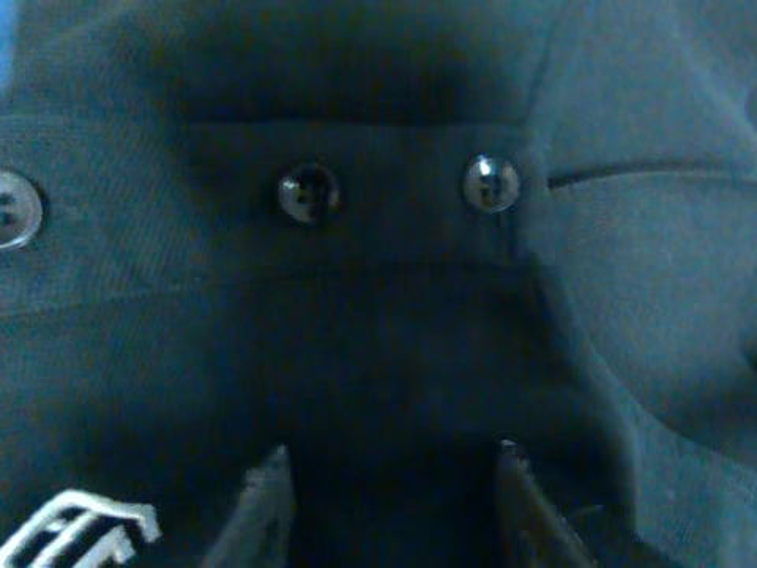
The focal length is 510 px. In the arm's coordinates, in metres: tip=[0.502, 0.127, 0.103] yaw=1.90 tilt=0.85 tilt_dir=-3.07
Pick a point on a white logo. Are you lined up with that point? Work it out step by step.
White logo: pixel (78, 513)
Where the gripper would land if lowered vertically: (389, 466)
Error right in the picture ≈ -0.051 m
Error up in the picture ≈ -0.008 m
Picture right, in the arm's axes = (cos(yaw), sin(yaw)) = (cos(1.90), sin(1.90)) = (-0.323, 0.946)
Picture up, in the arm's axes = (-sin(yaw), cos(yaw)) = (-0.946, -0.323)
Move = error right * picture right + error up * picture up = -0.051 * (-0.323, 0.946) + (-0.008) * (-0.946, -0.323) = (0.024, -0.046) m
New position = tip + move = (0.502, 0.127) + (0.024, -0.046) = (0.526, 0.081) m
Length of the move = sqrt(0.024^2 + (-0.046)^2) = 0.052 m
Lined up (within 0.02 m)? 0.052 >= 0.02, so no
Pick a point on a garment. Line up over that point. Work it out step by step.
Garment: pixel (614, 325)
Where the gripper would land if lowered vertically: (389, 466)
Error right in the picture ≈ 0.051 m
Error up in the picture ≈ 0.030 m
Picture right, in the arm's axes = (cos(yaw), sin(yaw)) = (cos(1.90), sin(1.90)) = (-0.323, 0.946)
Picture up, in the arm's axes = (-sin(yaw), cos(yaw)) = (-0.946, -0.323)
Move = error right * picture right + error up * picture up = 0.051 * (-0.323, 0.946) + 0.030 * (-0.946, -0.323) = (-0.045, 0.039) m
New position = tip + move = (0.502, 0.127) + (-0.045, 0.039) = (0.457, 0.166) m
Length of the move = sqrt((-0.045)^2 + 0.039^2) = 0.060 m
Lined up before moving (within 0.02 m)? 0.060 >= 0.02, so no
